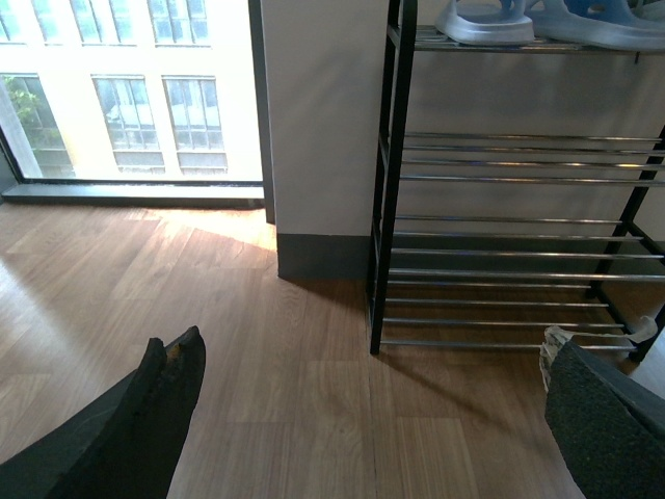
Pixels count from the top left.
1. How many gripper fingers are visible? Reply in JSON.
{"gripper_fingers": 2}
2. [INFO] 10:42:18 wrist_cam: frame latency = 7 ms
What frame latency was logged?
The logged frame latency was 7 ms.
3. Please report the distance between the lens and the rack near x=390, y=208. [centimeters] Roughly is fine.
Looks like 63 centimetres.
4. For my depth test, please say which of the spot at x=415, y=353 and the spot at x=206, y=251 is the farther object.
The spot at x=206, y=251 is the farther one.
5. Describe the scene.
A room with a wood-look floor has a black-framed rack with metal bars standing against a pale wall. Light-coloured shoes sit on the rack's top level, and a large window on the left looks out on a bright building. Dark gripper fingers show at the lower left and right edges.
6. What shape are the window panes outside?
The window panes are rectangular.
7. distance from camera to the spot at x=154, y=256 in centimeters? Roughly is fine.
The spot at x=154, y=256 sits about 104 centimetres away.
